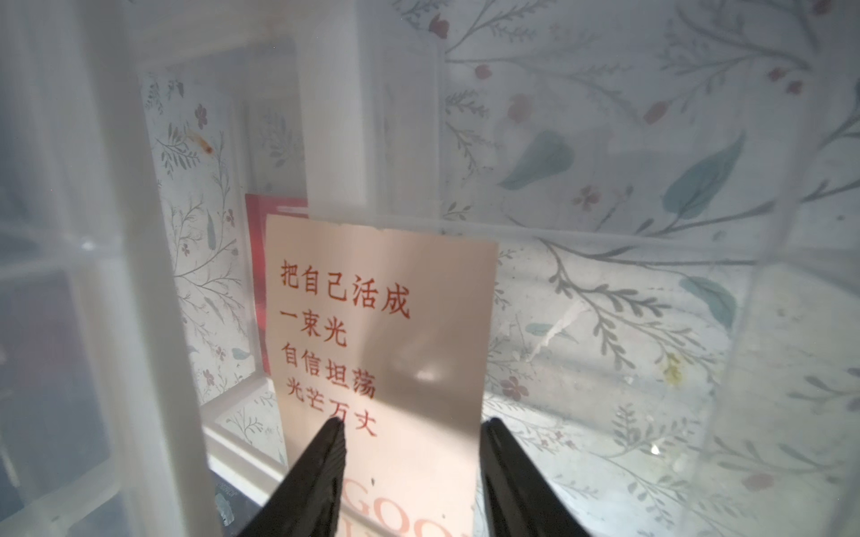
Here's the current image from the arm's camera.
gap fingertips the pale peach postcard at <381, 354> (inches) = 1
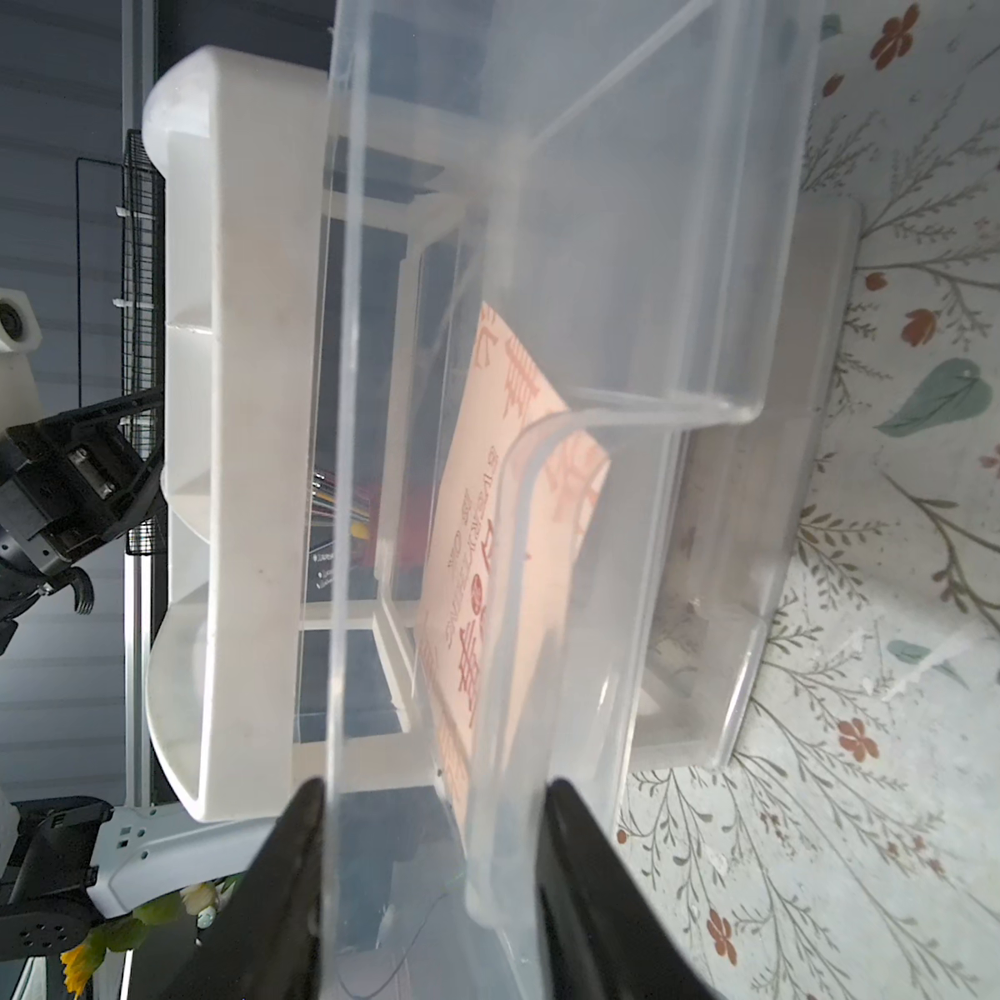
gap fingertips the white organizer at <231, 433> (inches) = 4
